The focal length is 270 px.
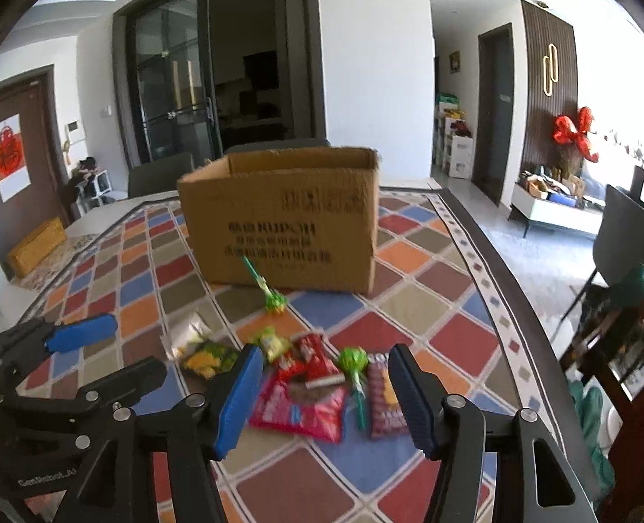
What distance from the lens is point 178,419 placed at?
0.203ft

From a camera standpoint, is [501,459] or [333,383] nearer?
[501,459]

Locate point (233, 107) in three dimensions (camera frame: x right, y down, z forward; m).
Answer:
(-1.240, -2.183, 3.169)

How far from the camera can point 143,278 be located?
0.39m

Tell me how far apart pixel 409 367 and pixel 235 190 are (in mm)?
245

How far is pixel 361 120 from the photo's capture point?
1313 millimetres

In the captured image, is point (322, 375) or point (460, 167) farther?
point (460, 167)

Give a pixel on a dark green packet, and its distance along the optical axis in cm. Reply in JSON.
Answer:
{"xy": [209, 359], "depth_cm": 23.4}

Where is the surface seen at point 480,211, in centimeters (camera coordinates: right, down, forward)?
(159.9, -53.2, 233.5)

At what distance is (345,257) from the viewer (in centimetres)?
29.2

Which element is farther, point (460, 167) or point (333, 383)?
point (460, 167)

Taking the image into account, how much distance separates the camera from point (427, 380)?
0.08m

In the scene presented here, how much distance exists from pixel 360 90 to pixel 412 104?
296 millimetres

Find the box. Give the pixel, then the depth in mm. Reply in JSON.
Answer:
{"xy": [282, 227], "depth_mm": 284}

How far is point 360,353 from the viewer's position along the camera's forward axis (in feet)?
0.74

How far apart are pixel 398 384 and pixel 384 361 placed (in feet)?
0.47

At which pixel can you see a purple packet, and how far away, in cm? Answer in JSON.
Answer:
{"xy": [382, 398], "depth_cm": 19.8}

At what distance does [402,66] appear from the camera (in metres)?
1.10

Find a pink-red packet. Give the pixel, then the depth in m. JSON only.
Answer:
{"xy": [300, 405], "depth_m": 0.191}

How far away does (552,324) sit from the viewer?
109.5cm

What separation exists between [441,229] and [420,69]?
1.21m
